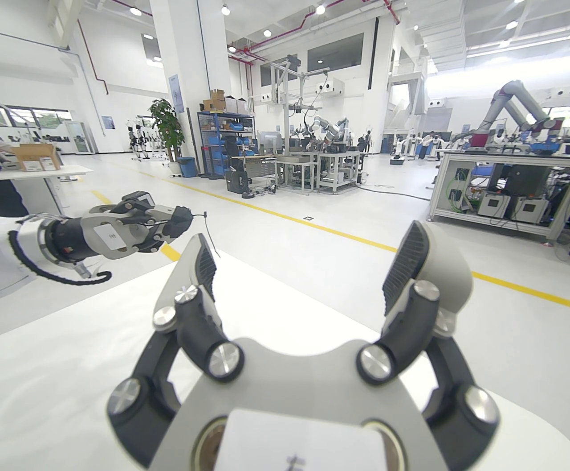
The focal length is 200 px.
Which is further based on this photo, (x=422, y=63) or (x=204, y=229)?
(x=422, y=63)

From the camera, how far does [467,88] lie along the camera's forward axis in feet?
18.708

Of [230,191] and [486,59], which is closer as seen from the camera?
[230,191]

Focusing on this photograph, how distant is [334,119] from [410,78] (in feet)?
7.995

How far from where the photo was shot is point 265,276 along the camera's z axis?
671 millimetres

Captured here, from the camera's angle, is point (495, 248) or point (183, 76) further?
point (183, 76)

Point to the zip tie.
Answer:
(208, 230)

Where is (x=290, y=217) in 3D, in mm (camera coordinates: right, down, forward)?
(-173, -44, 2978)

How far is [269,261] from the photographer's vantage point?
6.373ft

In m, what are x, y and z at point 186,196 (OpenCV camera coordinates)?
(-2.170, -0.439, 3.700)

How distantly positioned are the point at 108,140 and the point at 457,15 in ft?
30.967

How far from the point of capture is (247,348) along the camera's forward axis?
0.199 ft

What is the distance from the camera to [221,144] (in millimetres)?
4722

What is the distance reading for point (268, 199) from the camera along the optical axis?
3.775 metres

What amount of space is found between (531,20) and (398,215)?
6.054m

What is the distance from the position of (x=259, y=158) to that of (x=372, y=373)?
14.999 feet

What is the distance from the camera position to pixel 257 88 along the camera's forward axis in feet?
22.219

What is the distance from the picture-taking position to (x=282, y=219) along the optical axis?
9.577 ft
